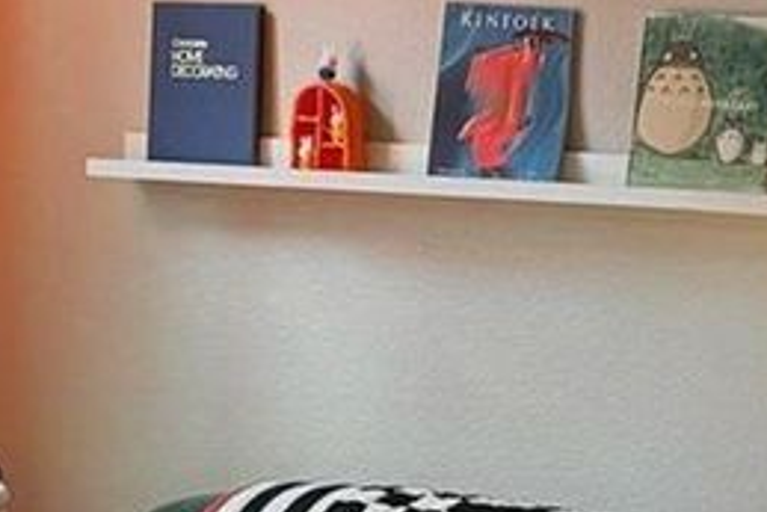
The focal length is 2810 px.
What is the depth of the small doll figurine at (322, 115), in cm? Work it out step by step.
Edges: (327, 57), (327, 173)
Real size ≈ 18.0 cm
Apparent size = 173 − 57 = 116 px
Distance = focal length × real size / apparent size = 2810 × 18.0 / 116 = 436.0 cm
